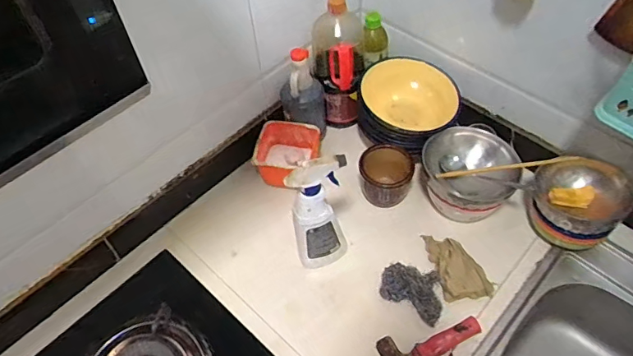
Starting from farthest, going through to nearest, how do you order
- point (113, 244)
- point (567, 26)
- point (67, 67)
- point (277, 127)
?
1. point (277, 127)
2. point (113, 244)
3. point (567, 26)
4. point (67, 67)

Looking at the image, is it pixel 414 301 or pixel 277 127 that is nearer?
pixel 414 301

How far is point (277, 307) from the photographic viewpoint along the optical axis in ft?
2.710

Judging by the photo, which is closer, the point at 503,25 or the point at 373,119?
the point at 503,25

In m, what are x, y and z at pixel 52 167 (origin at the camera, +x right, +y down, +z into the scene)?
(-0.432, -0.018, 0.804)

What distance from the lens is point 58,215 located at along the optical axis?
821mm

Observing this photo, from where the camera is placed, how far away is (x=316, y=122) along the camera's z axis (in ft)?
3.149

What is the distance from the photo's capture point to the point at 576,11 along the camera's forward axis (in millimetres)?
700

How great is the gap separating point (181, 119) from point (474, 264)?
0.570 m

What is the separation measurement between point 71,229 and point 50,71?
384 mm

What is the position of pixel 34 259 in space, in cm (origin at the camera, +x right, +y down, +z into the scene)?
(-46.0, 13.2, 80.1)

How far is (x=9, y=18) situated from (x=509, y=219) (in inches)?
31.70

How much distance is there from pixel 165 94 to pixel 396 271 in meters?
0.498

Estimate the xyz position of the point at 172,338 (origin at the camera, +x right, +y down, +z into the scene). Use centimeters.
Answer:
(-22.9, 25.5, 77.9)

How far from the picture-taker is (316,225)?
0.748 m

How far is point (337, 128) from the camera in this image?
1045 mm

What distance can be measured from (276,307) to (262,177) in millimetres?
259

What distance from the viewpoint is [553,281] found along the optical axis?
85.7cm

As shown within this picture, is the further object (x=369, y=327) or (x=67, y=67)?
(x=369, y=327)

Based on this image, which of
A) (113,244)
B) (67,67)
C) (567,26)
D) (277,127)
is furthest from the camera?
(277,127)

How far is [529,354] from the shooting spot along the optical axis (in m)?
0.893

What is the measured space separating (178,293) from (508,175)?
0.602 metres

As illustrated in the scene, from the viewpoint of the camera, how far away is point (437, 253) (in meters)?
0.849
